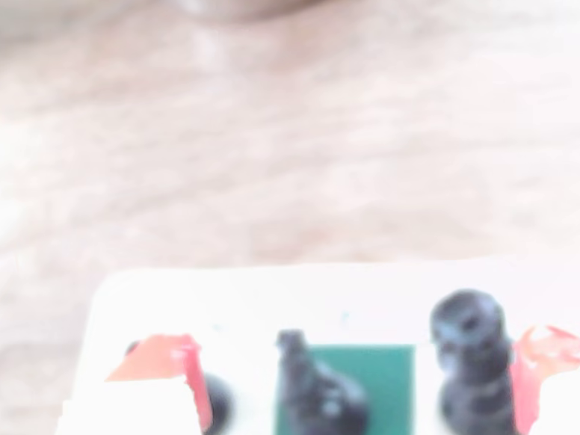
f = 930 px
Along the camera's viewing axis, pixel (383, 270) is 25 centimeters out.
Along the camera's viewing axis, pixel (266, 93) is 30 centimeters out.
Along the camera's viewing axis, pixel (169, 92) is 31 centimeters out.
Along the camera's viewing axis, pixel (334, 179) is 27 centimeters out.
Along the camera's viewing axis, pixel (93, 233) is 29 centimeters out.
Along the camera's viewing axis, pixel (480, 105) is 27 centimeters out.
